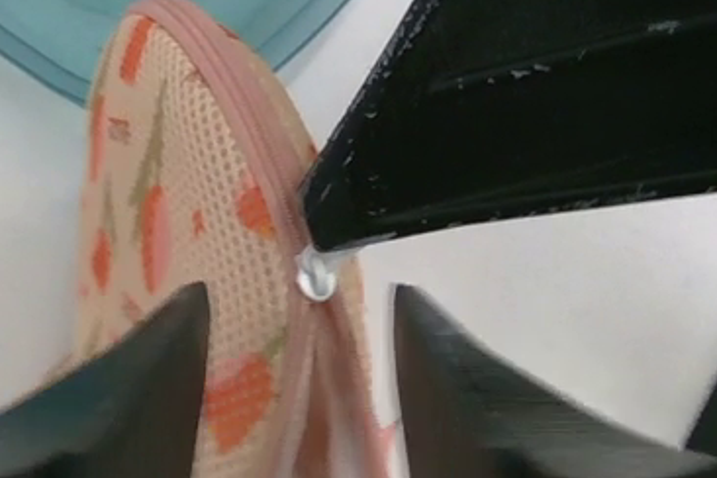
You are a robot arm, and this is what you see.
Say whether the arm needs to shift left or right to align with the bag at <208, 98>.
Left
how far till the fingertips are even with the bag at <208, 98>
47 mm
